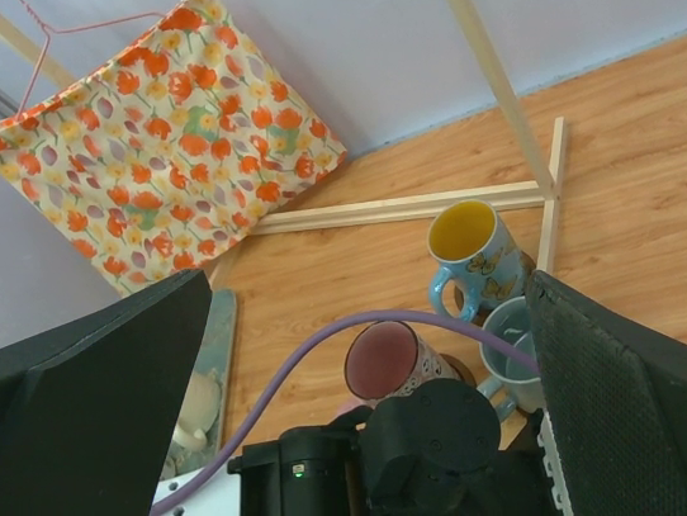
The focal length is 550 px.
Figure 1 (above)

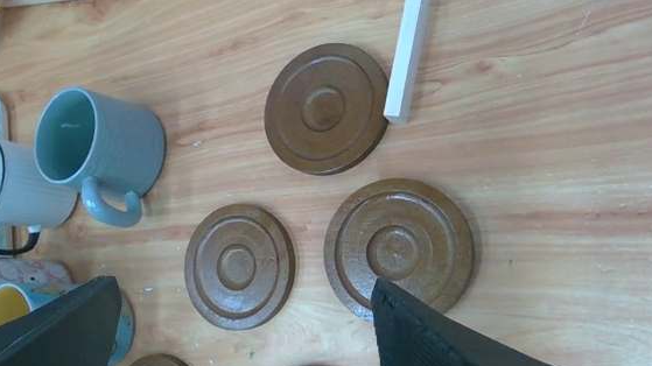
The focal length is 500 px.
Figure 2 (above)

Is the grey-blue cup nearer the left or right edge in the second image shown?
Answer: left
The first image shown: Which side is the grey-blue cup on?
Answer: right
